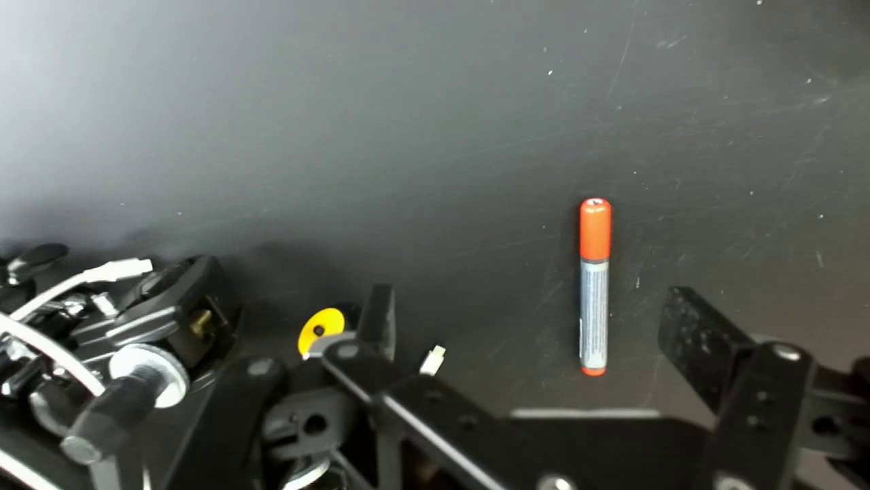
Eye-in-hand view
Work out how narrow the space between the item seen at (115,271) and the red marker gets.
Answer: 270 millimeters.
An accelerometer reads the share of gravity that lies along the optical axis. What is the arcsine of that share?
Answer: 67°.
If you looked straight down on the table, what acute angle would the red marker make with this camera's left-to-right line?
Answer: 83°.
